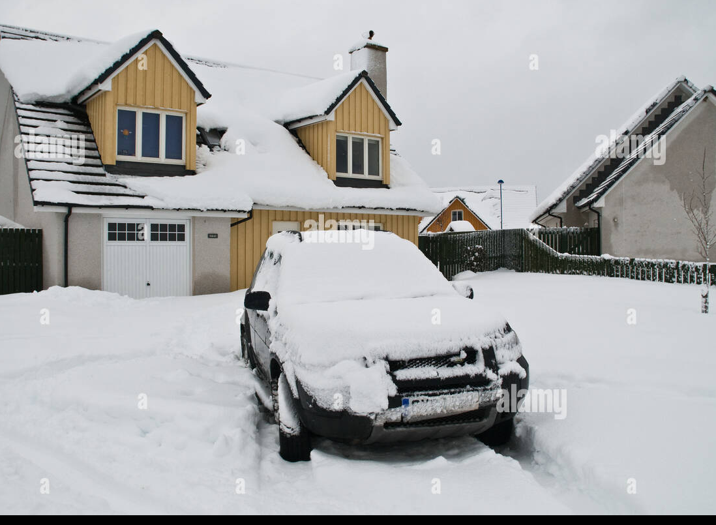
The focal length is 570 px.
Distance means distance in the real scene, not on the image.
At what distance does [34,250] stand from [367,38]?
13.7m

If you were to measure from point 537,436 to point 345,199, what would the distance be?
41.8 feet

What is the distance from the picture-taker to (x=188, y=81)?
15191 mm

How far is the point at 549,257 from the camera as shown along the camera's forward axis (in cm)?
1927

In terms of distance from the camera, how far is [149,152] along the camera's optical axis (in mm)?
14838

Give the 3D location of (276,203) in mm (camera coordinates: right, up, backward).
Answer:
(-2295, 1661, -15807)

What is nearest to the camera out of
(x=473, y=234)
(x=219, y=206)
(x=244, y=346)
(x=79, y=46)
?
(x=244, y=346)

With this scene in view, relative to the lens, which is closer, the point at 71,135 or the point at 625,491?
the point at 625,491

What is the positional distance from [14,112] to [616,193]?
19.6 metres

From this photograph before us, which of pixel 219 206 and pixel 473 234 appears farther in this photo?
pixel 473 234

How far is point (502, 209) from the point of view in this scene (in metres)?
58.1

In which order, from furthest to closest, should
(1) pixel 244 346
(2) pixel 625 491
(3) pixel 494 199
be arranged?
(3) pixel 494 199
(1) pixel 244 346
(2) pixel 625 491

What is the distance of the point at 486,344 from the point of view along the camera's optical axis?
457 cm

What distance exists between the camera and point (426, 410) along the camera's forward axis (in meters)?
4.18

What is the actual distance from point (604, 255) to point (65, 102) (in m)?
15.6

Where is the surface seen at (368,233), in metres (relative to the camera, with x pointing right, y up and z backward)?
(0.11, 0.32, -6.25)

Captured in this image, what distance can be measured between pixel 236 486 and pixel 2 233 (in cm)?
1285

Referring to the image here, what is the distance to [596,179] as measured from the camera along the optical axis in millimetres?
24829

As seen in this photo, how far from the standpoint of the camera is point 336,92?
18.0 meters

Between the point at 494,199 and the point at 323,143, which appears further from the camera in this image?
the point at 494,199

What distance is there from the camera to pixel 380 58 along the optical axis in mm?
21056

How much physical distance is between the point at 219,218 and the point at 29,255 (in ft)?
15.8

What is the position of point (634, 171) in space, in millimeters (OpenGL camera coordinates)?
(9724, 3208, -20260)
